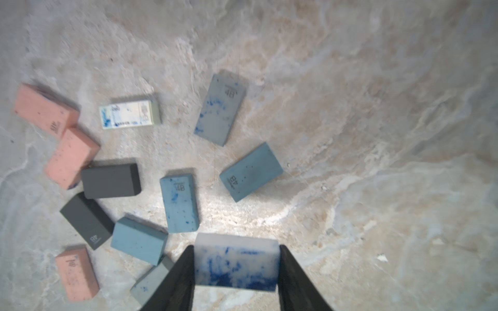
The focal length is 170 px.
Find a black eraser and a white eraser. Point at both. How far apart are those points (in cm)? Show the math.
Black eraser: pixel (111, 180), depth ≈ 14.4 cm
White eraser: pixel (133, 113), depth ≈ 13.1 cm
Offset across the image ≈ 5.5 cm
Depth offset = 14.4 - 13.1 = 1.3 cm
Total distance = sqrt(offset across the image^2 + depth offset^2) = sqrt(5.5^2 + 1.3^2) = 5.7 cm
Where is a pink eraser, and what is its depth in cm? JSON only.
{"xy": [73, 262], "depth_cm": 15.8}
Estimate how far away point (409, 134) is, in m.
0.129
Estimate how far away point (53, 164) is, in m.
0.146
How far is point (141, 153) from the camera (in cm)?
14.8
